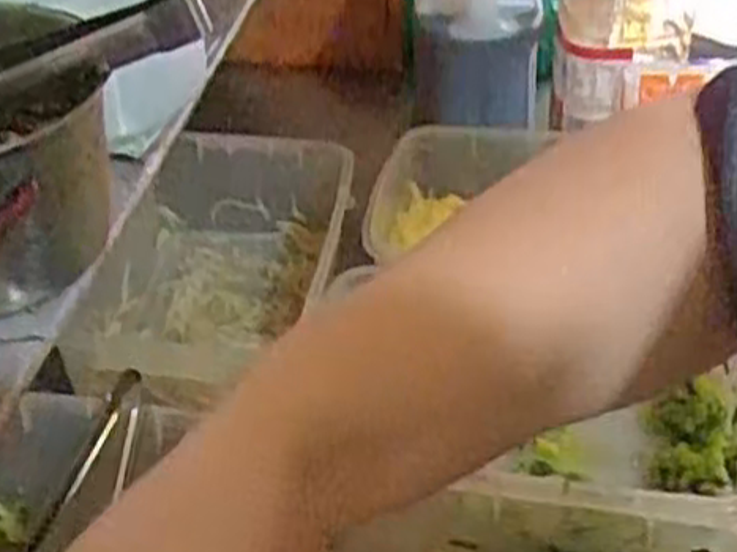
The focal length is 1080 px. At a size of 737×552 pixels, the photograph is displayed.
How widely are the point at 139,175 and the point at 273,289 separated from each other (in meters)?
0.429

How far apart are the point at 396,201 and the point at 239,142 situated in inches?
7.37

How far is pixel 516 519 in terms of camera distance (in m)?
0.697

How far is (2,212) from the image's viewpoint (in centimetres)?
53.2

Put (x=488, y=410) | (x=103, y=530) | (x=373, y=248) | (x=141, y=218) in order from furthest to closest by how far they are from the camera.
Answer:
1. (x=141, y=218)
2. (x=373, y=248)
3. (x=488, y=410)
4. (x=103, y=530)

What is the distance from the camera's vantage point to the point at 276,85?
2074 millimetres

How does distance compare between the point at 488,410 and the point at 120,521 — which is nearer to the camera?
the point at 120,521

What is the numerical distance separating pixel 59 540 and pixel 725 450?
1.602 ft

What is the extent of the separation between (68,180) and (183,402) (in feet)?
1.087

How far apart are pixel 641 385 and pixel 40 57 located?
399mm

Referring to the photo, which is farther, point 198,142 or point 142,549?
point 198,142

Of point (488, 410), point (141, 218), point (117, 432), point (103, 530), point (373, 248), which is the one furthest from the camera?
point (141, 218)

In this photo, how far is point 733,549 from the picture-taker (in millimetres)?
656

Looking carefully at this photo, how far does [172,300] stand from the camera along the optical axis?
106.5 centimetres

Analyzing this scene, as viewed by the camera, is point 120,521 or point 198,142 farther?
point 198,142

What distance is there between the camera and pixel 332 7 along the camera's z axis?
5.669ft

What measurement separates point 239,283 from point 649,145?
0.784 m

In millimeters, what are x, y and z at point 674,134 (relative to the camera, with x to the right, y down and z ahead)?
(103, -48, 384)

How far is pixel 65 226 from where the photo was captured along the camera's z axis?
0.585 meters

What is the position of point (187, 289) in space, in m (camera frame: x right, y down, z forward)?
(-0.184, 0.013, 1.091)

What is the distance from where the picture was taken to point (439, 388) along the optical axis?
1.156 ft

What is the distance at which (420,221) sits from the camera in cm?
124.9

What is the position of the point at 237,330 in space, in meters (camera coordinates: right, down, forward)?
(-0.126, 0.052, 1.039)
